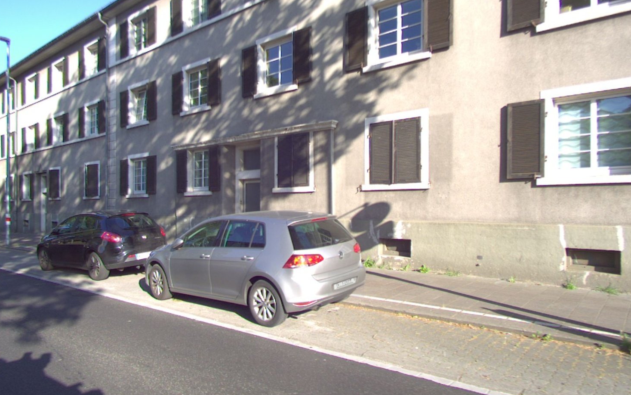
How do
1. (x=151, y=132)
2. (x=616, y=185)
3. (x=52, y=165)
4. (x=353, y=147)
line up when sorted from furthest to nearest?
1. (x=52, y=165)
2. (x=151, y=132)
3. (x=353, y=147)
4. (x=616, y=185)

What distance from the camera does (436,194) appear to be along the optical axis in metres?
9.54

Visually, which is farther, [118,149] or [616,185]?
[118,149]

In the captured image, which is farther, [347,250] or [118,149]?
[118,149]

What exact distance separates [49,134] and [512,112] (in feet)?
75.5

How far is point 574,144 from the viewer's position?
8339 mm

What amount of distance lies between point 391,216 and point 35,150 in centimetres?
2265

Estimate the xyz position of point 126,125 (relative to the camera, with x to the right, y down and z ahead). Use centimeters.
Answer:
(-791, -289, 1742)

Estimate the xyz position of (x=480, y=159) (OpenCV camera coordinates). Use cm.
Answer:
(334, -74, 903)

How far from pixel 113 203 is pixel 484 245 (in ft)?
49.9

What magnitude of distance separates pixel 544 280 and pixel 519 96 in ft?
11.2

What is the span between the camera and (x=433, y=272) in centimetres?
946

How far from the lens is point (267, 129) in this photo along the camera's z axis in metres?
12.6

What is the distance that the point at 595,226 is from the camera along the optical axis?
25.7 feet

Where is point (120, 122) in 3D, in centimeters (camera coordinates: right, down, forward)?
(-824, -306, 1763)

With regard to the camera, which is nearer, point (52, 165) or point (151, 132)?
point (151, 132)

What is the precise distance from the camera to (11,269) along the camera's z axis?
11279mm

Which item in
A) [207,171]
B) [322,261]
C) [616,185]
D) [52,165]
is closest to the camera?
[322,261]

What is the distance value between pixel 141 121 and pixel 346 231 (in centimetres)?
1369

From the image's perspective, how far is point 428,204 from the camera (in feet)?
31.6

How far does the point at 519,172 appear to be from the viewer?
852 centimetres

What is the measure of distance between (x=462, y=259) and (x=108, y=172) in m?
15.4

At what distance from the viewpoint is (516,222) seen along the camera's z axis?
8.59 meters
